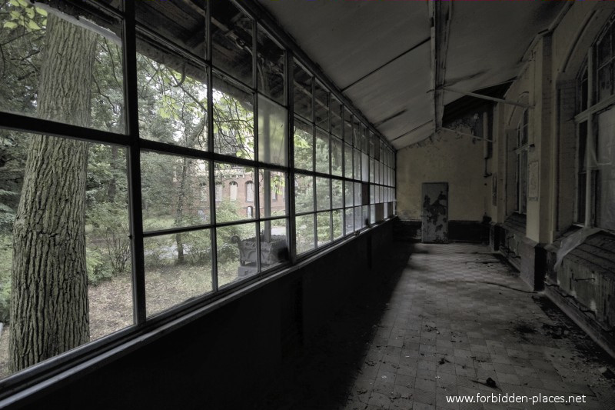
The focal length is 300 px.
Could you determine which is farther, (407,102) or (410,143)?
(410,143)

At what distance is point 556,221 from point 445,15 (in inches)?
127

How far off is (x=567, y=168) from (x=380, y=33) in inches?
129

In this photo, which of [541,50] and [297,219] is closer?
[297,219]

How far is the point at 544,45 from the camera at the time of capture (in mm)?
4473

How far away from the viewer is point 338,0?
228 centimetres

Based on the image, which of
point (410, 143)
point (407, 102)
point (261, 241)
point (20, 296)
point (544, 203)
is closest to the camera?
point (20, 296)

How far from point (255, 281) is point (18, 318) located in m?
1.31

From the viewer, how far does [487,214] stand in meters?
9.38

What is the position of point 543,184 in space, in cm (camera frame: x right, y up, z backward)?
(347, 30, -446)

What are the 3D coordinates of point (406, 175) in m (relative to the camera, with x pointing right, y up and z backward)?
(3.35, 0.99, -10.30)

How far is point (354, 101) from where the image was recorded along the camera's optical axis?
4.74 metres

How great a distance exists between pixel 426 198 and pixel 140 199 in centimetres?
984

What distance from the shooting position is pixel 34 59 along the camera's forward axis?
1187 mm

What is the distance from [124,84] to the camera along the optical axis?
137 cm

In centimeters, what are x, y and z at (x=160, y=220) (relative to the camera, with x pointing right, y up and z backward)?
(-75, -8, -155)

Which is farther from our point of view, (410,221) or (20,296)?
(410,221)

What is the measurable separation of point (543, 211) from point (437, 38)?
3.00 meters

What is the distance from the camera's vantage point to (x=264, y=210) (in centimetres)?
251

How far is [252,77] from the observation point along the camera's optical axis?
2.34 meters

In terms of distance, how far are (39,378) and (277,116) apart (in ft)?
7.43

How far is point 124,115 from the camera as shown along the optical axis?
137 cm

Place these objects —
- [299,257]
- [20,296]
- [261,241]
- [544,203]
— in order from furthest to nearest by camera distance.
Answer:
[544,203]
[299,257]
[261,241]
[20,296]
